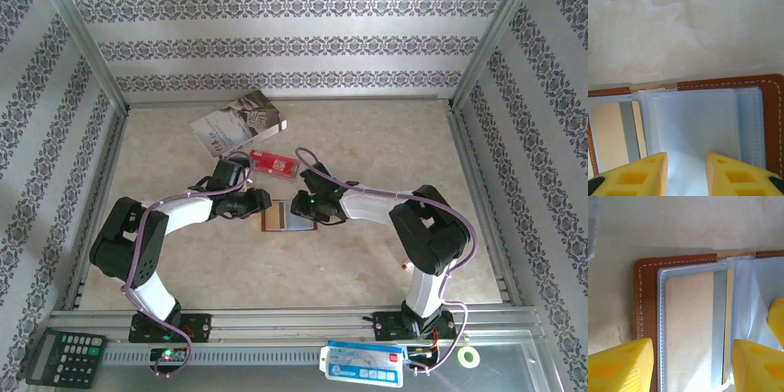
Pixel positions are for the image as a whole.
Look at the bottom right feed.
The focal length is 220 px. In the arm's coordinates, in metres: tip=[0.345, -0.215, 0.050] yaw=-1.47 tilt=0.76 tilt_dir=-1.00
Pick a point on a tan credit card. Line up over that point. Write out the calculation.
Tan credit card: pixel (689, 319)
Going straight down, the gripper lands at: (661, 330)
Gap right in the image ~ 0.018 m
Gap up in the image ~ 0.002 m
Image right, in the arm's axes = (cos(yaw), sin(yaw)) = (cos(-1.47), sin(-1.47)) = (0.101, -0.995)
Image up, in the arm's axes = (-sin(yaw), cos(yaw)) = (0.995, 0.101)
Move = gap right * image right + gap up * image up = 0.018 * (0.101, -0.995) + 0.002 * (0.995, 0.101) = (0.004, -0.018) m
Target = tip + move = (0.345, -0.215) + (0.004, -0.018) = (0.349, -0.233) m
Length of the move = sqrt(0.004**2 + (-0.018)**2) = 0.018 m
Lined up before the move (within 0.02 m)? 0.018 < 0.02, so yes
